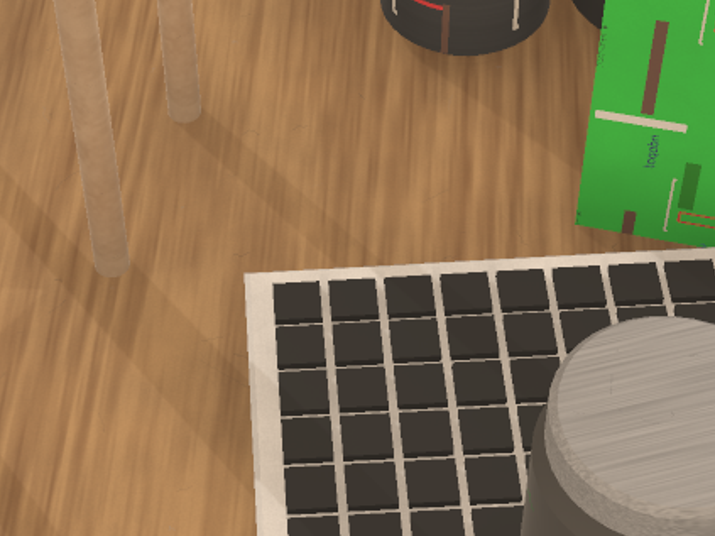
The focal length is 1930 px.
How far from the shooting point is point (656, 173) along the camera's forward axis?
0.666 metres

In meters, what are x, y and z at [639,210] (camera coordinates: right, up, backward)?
(0.098, 0.020, -0.681)

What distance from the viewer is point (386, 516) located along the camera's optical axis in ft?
1.949

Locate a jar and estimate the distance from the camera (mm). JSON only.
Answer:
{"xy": [651, 523], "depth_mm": 438}

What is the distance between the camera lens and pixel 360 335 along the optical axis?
64.1 centimetres

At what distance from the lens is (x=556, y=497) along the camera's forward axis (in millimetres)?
458

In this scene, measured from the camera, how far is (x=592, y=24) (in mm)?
764

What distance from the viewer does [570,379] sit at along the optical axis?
0.458 meters

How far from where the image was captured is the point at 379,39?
2.489ft

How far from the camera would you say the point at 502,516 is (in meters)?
0.595
